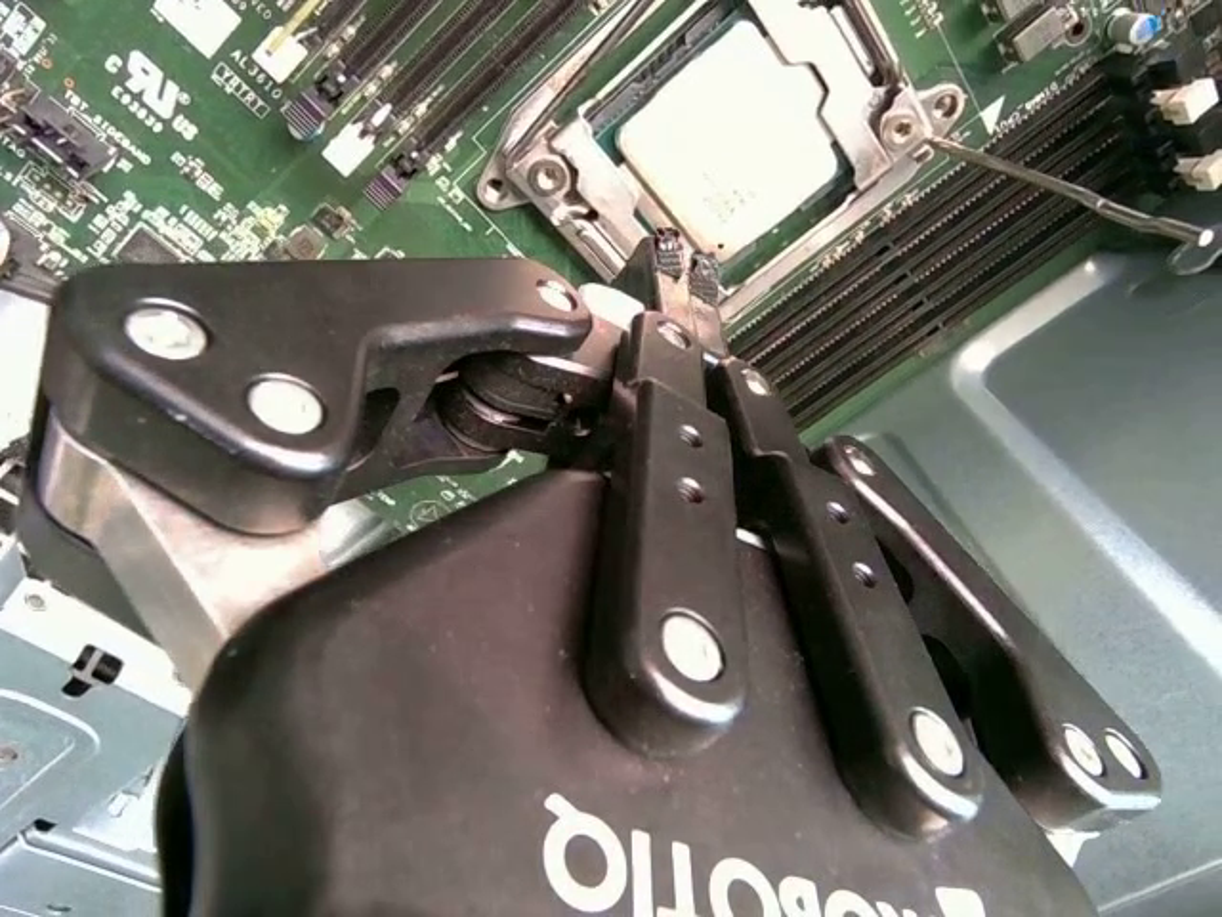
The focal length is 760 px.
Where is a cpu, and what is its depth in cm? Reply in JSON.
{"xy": [736, 136], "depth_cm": 17.1}
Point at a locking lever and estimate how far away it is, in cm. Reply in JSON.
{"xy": [1070, 191], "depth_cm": 14.3}
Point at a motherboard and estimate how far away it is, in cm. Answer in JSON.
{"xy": [191, 180], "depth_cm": 17.2}
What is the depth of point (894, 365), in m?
0.216
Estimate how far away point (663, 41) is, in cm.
16.2
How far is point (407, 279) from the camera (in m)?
0.103
